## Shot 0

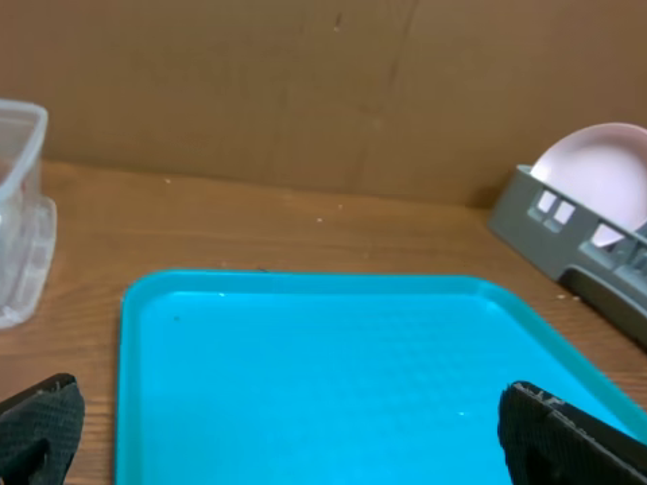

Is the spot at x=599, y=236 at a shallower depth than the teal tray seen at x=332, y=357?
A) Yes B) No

B)

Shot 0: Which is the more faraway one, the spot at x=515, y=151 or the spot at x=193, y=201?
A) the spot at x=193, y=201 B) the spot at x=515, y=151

B)

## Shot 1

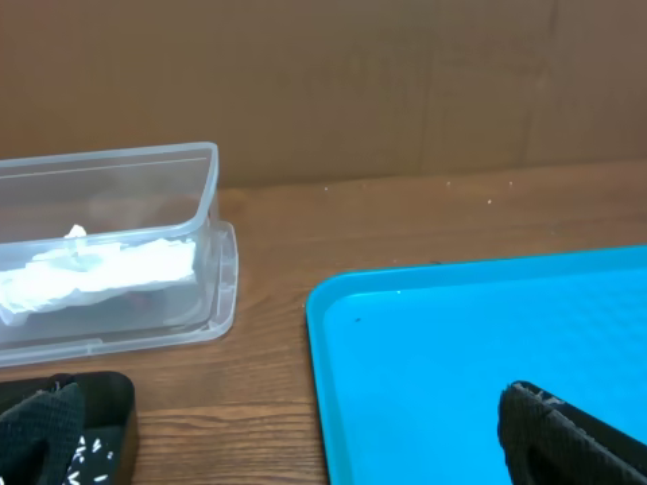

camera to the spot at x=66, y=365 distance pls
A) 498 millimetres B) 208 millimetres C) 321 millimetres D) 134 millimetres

C)

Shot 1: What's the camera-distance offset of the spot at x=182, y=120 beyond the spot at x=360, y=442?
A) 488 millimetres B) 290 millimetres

B)

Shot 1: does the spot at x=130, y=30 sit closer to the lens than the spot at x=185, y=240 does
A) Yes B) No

B)

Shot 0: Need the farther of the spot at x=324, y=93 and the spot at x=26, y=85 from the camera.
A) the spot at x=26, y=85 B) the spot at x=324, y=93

B)

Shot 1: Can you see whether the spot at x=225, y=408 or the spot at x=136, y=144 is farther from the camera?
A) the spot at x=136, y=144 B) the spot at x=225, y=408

A)

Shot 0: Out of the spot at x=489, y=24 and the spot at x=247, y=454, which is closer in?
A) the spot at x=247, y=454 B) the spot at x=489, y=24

A)

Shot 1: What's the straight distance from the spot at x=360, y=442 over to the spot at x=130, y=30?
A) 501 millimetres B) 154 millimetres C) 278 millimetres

A)

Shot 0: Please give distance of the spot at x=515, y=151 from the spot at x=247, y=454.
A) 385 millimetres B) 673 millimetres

B)

